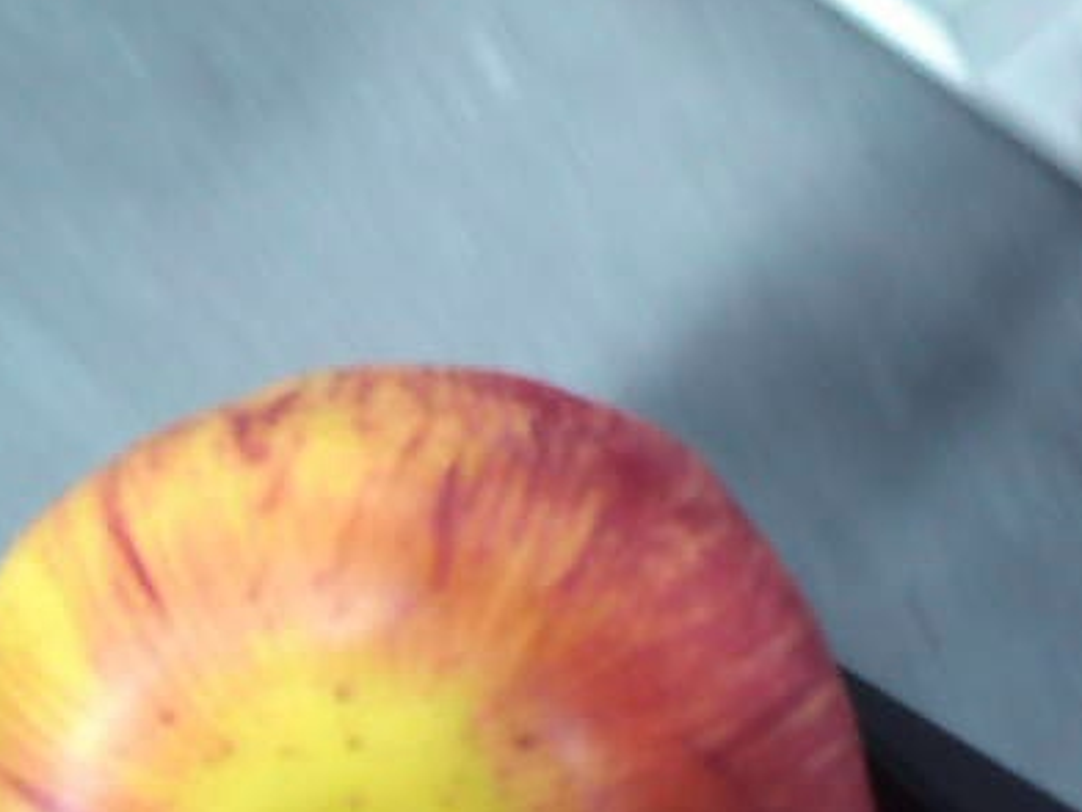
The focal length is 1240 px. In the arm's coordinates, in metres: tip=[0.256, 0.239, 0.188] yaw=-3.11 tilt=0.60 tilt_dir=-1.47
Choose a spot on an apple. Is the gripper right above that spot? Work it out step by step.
Apple: at (401, 733)
Spot straight below the gripper: (404, 681)
Gap right in the picture ≈ 0.001 m
Gap up in the picture ≈ -0.002 m
Picture right, in the arm's axes = (cos(yaw), sin(yaw)) = (cos(-3.11), sin(-3.11)) = (-1.000, -0.032)
Picture up, in the arm's axes = (-sin(yaw), cos(yaw)) = (0.032, -1.000)
Move = gap right × picture right + gap up × picture up = 0.001 × (-1.000, -0.032) + (-0.002) × (0.032, -1.000) = (-0.001, 0.002) m
New position = tip + move = (0.256, 0.239) + (-0.001, 0.002) = (0.255, 0.241) m
Length of the move = √((-0.001)² + 0.002²) = 0.002 m
Lined up (within 0.02 m)? 0.002 < 0.02, so yes
